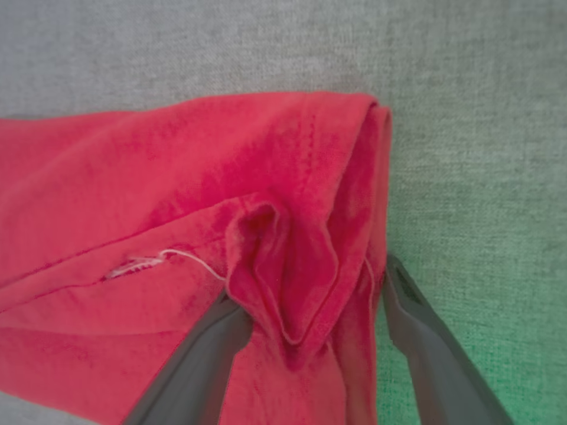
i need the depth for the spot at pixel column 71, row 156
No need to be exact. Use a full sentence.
Seen from the camera, the spot at pixel column 71, row 156 lies at a depth of 119 millimeters.
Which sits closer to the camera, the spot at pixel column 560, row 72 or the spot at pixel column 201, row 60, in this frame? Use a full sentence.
Comparing how far the spot at pixel column 560, row 72 and the spot at pixel column 201, row 60 are from the camera, the nearer is the spot at pixel column 560, row 72.
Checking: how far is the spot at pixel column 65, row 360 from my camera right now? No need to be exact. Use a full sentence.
Measured from the camera, the spot at pixel column 65, row 360 is 136 millimeters away.
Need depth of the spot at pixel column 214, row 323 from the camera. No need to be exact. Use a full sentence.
The camera depth at the spot at pixel column 214, row 323 is 77 millimeters.
